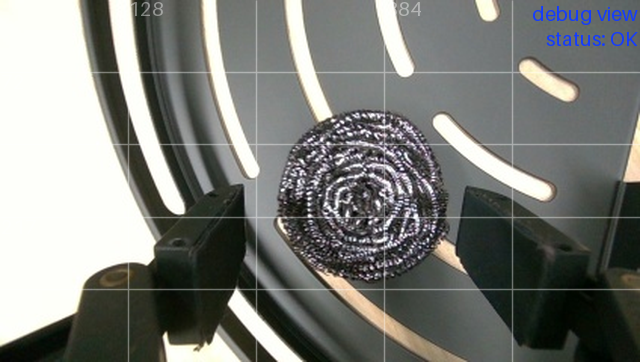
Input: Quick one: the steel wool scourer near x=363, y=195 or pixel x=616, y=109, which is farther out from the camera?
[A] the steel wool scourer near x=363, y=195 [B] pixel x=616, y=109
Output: [B]
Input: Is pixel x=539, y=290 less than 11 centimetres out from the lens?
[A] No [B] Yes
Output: [B]
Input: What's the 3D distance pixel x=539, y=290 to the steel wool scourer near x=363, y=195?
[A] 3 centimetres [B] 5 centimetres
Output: [B]
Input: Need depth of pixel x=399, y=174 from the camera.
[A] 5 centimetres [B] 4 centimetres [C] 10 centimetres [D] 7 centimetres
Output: [C]
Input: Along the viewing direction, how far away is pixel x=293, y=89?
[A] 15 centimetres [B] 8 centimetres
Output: [A]
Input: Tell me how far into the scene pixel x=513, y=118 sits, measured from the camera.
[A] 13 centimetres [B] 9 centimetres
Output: [A]
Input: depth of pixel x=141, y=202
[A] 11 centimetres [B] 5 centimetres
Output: [A]
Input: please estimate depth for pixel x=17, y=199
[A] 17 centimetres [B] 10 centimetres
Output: [A]
